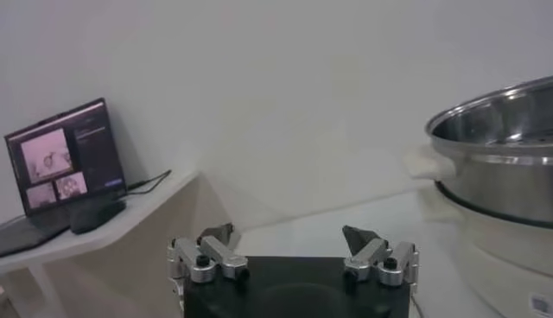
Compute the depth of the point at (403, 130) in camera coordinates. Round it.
Around 0.66 metres.
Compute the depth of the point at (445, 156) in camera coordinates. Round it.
Around 0.32 metres.
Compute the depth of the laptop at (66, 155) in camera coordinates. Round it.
Around 0.78 metres.
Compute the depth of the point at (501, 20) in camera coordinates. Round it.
Around 0.57 metres.
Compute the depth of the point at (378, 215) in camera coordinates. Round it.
Around 0.64 metres.
